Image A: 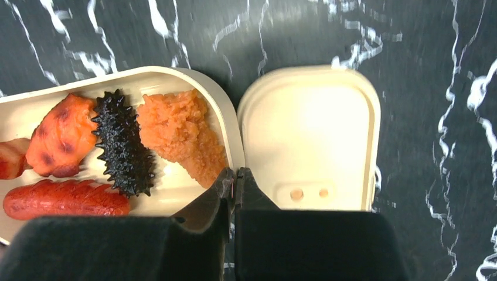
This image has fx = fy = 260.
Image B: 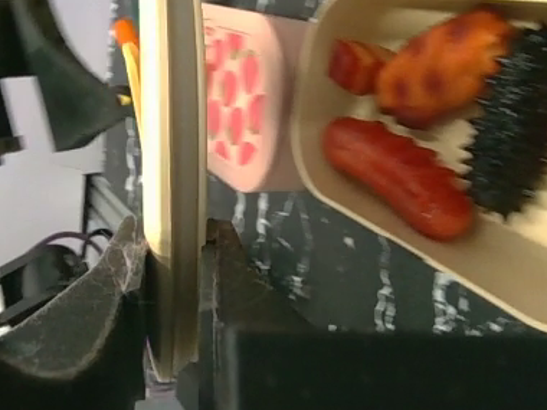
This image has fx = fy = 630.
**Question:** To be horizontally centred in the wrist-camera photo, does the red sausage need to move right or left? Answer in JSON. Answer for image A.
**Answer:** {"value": "right"}

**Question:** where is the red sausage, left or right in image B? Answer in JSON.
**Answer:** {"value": "right"}

